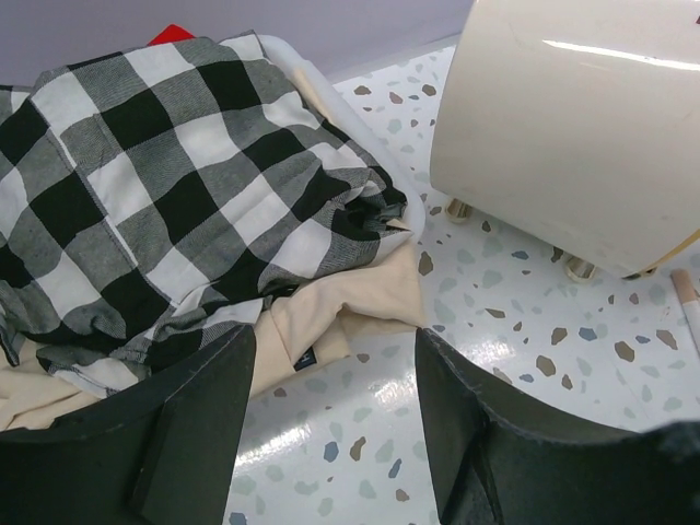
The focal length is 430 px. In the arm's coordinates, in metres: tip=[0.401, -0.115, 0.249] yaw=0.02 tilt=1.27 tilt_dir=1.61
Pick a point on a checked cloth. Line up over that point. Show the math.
Checked cloth: at (178, 190)
Spot straight below the gripper: (365, 410)
Gap right in the picture: about -0.126 m
Gap up in the picture: about 0.139 m
Picture right, in the arm's axes = (cos(yaw), sin(yaw)) = (cos(0.02), sin(0.02)) = (1.000, 0.020)
Picture up, in the arm's axes = (-sin(yaw), cos(yaw)) = (-0.020, 1.000)
Move = gap right * picture right + gap up * picture up = -0.126 * (1.000, 0.020) + 0.139 * (-0.020, 1.000) = (-0.129, 0.136) m
Target = tip + move = (0.401, -0.115) + (-0.129, 0.136) = (0.272, 0.021) m
Length of the move = sqrt((-0.129)^2 + 0.136^2) = 0.187 m
Lined up to begin with (within 0.02 m)? 0.187 >= 0.02, so no
